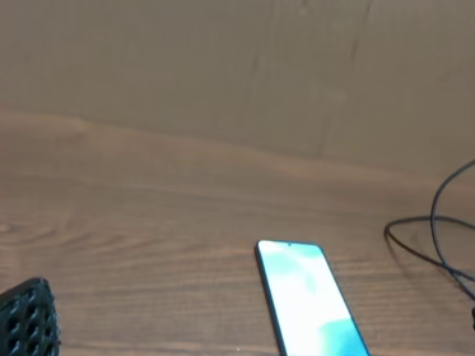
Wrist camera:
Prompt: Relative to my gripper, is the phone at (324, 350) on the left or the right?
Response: right

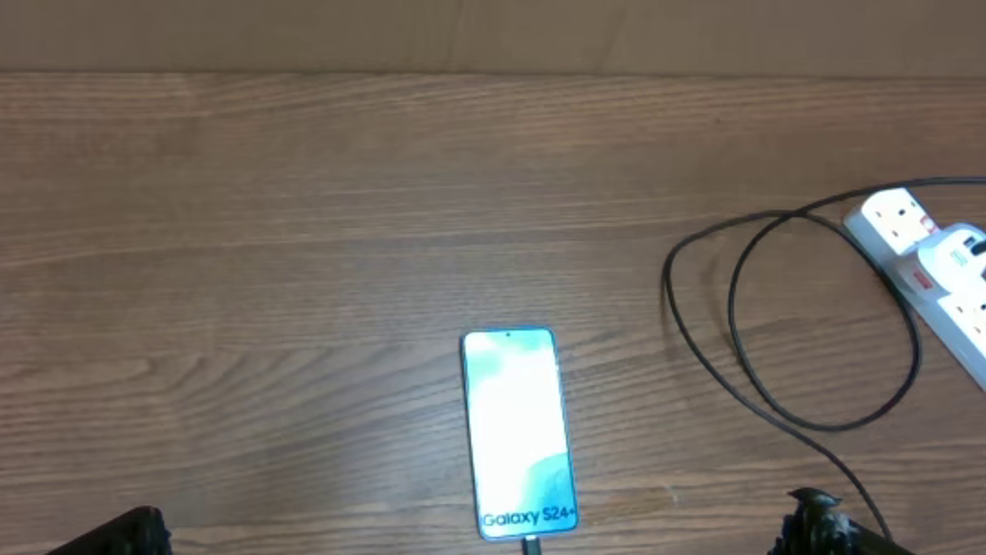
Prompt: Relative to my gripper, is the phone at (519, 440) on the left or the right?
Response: right

